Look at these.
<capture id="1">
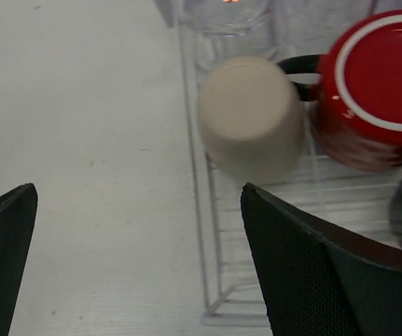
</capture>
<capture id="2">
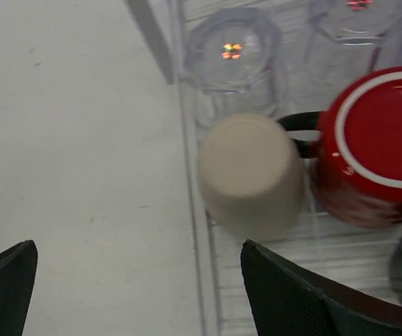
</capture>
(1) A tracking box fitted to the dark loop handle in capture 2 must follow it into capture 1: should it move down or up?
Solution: up
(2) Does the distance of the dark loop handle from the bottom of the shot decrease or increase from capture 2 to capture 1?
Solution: increase
